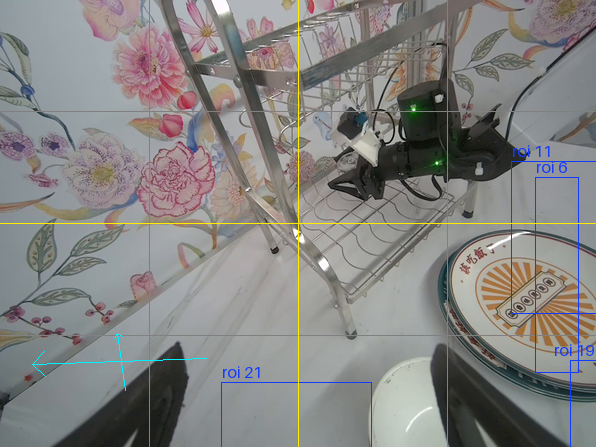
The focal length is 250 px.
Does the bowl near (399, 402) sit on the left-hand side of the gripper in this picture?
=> no
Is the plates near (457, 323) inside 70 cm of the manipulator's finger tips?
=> yes
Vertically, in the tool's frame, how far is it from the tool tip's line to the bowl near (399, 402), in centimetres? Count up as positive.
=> -17.0
